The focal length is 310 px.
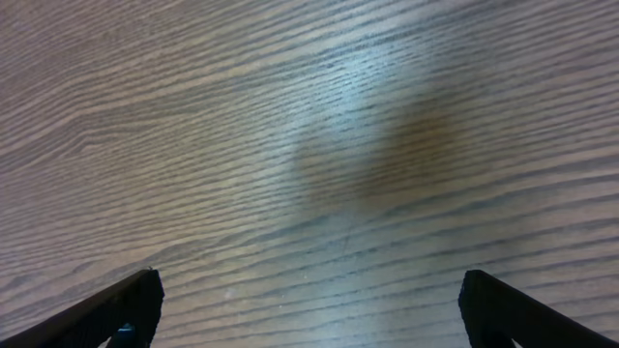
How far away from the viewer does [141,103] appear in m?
0.198

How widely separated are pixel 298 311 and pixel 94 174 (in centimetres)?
17.0

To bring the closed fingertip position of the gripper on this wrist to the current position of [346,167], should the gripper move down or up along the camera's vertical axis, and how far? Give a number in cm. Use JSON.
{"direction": "up", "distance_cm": 3.8}

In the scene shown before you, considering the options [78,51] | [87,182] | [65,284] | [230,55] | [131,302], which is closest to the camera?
[131,302]

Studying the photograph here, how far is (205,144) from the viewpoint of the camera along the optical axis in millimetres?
193

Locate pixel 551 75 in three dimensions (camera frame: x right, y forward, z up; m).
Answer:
(0.113, 0.144, 0.045)

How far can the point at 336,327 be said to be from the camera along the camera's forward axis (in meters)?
0.199

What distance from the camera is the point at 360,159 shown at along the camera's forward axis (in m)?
0.173

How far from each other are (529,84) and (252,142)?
14.4 cm

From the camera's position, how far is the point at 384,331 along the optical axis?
191 millimetres

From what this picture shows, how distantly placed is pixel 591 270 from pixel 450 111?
0.107 m

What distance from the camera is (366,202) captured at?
177 mm

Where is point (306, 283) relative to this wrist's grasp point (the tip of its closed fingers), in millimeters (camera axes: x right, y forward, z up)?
(0, 102, -35)

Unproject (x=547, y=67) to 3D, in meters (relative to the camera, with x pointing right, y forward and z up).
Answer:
(0.111, 0.143, 0.049)

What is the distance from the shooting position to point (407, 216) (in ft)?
0.568

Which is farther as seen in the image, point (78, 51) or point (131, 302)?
point (78, 51)

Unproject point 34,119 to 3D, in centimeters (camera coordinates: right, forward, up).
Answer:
(-19.4, 22.1, 3.8)

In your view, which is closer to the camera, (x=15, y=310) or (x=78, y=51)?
(x=78, y=51)

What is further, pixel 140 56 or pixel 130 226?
pixel 130 226

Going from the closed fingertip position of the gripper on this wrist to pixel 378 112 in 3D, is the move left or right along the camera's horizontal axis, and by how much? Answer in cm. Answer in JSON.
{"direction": "right", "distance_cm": 3.8}

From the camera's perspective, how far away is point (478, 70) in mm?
150

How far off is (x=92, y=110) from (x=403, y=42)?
7.88 inches

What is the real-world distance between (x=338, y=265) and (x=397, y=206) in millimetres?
51

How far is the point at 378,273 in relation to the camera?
18.4 centimetres

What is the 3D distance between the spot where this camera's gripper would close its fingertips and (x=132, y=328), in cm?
4.8

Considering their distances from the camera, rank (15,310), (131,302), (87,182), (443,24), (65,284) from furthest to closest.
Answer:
1. (15,310)
2. (65,284)
3. (87,182)
4. (443,24)
5. (131,302)

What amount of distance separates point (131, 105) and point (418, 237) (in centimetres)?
19.4
